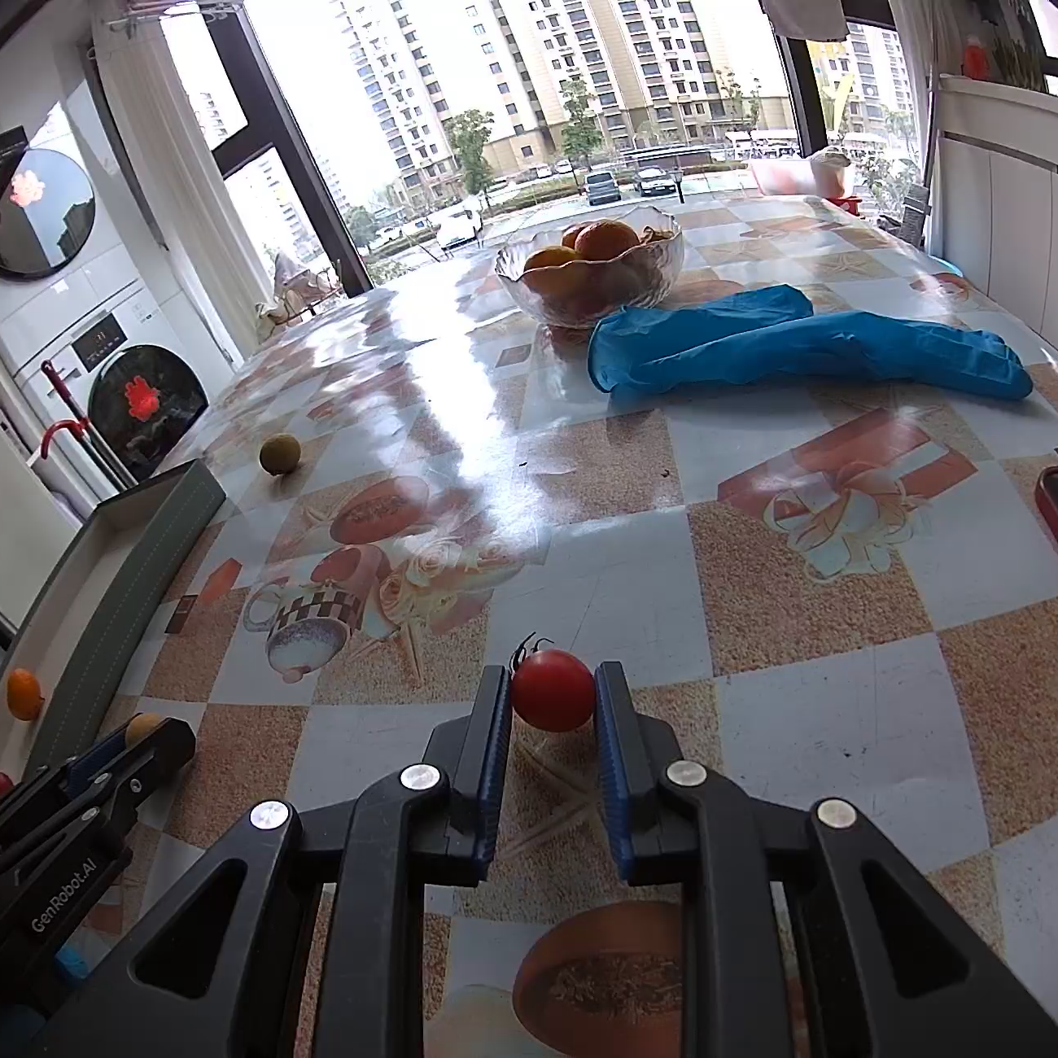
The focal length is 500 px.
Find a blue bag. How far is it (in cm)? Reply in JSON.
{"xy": [806, 343], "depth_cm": 18.2}
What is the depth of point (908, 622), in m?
0.113
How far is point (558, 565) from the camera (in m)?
0.167
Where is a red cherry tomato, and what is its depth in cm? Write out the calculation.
Position in the image: (554, 688)
Opposite edges: (527, 724), (572, 653)
Apparent size = sqrt((572 - 527)^2 + (724 - 653)^2) = 84 px
Real size ≈ 2.0 cm
Distance = focal length * real size / apparent size = 500 * 2.0 / 84 = 11.9 cm
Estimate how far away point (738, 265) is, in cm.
30.9
